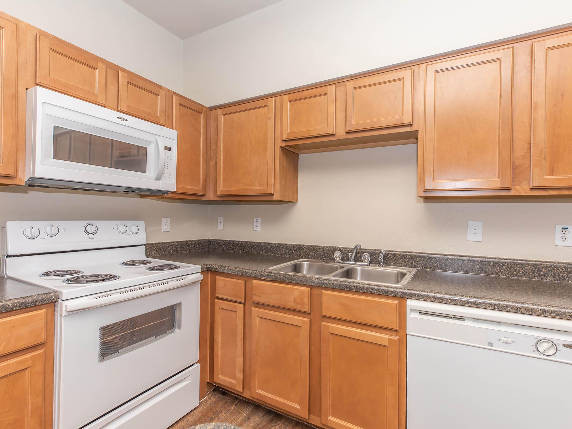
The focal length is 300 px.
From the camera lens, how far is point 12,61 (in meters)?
1.42

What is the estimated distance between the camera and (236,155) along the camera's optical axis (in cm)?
233

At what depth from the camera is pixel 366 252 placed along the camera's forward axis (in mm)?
2118

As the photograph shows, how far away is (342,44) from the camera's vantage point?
2.18 metres

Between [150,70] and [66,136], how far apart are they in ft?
4.36

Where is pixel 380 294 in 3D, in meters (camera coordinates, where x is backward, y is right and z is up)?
(-1.49, 0.47, -0.40)

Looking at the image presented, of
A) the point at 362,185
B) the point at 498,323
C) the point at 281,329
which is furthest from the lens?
the point at 362,185

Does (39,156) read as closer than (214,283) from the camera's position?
Yes

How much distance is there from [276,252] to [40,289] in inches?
59.9

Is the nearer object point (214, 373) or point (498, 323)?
point (498, 323)

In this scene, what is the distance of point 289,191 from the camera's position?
2.32 metres

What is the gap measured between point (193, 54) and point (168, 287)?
88.5 inches

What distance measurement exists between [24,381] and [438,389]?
69.3 inches

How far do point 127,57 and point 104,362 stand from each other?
216 cm

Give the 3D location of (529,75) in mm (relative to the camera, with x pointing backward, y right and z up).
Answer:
(-1448, 1180, 674)

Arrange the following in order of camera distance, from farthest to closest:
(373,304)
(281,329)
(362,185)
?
(362,185)
(281,329)
(373,304)

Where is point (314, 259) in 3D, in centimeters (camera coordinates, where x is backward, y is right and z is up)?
(-229, 22, -34)

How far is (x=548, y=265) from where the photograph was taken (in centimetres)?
162

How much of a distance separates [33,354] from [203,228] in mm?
1698

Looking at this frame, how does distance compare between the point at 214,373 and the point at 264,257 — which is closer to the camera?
the point at 214,373

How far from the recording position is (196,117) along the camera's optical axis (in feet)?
7.79

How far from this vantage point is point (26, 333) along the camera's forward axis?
1247 mm

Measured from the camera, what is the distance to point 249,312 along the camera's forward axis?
1.92 m
